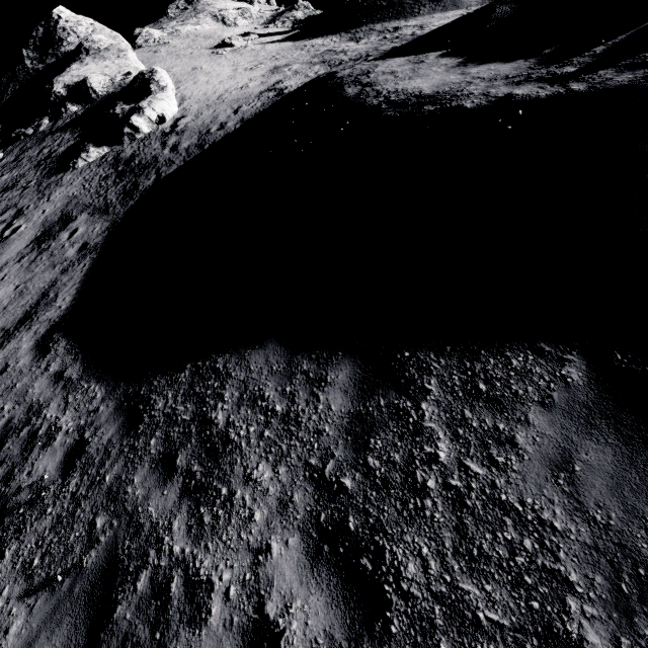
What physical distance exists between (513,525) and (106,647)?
13.4ft

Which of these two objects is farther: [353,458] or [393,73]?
[393,73]

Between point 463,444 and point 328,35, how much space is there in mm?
41726

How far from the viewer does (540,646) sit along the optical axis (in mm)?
2402

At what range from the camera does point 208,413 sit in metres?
4.60

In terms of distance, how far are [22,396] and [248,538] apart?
6037 mm

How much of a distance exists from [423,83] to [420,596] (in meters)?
10.4

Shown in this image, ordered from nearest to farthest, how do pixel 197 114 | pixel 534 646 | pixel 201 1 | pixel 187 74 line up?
pixel 534 646 < pixel 197 114 < pixel 187 74 < pixel 201 1

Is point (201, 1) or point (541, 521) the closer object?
point (541, 521)

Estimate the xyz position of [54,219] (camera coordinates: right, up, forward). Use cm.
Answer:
(-1182, 459, 1419)

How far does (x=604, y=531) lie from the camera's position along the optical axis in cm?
266

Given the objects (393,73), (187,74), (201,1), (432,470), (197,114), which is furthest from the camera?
(201,1)

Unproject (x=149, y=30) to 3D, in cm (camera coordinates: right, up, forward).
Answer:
(-2112, 3545, 3919)

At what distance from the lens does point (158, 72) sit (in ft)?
75.2

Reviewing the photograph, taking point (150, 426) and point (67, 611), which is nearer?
point (67, 611)

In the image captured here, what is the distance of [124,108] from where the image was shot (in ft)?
70.4

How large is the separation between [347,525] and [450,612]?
1052mm

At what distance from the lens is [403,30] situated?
86.3 ft

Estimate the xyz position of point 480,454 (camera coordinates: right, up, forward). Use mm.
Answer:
(1582, -1316, 3277)

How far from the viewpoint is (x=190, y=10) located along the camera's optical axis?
1804 inches

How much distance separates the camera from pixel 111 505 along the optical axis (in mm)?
4199

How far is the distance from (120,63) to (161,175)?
81.6 ft

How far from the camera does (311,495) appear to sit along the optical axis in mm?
3541
